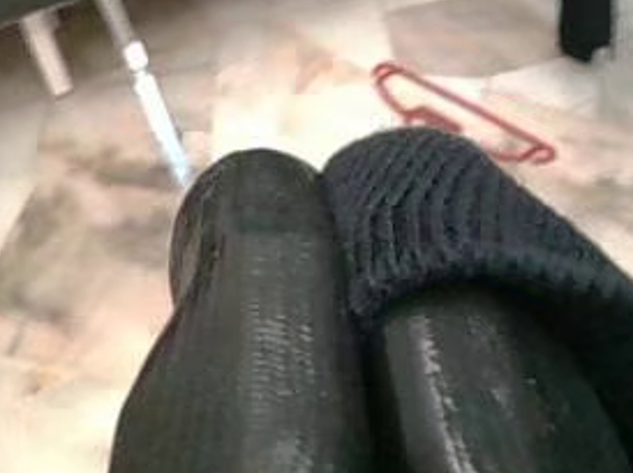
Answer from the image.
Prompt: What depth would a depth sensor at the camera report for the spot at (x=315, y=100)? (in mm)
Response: 1470 millimetres, roughly.

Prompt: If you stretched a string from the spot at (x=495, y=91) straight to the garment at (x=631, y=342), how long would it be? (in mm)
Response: Roughly 1369 millimetres in a straight line.

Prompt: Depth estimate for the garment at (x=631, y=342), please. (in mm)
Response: I'd say 74 millimetres.

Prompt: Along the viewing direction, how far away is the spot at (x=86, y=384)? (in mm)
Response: Close to 1152 millimetres.

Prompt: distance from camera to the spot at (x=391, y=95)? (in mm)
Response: 1439 millimetres from the camera.

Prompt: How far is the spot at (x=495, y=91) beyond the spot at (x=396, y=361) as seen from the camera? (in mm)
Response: The spot at (x=495, y=91) is farther by 1338 millimetres.

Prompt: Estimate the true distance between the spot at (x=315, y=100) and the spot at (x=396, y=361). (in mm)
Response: Looks like 1424 millimetres.

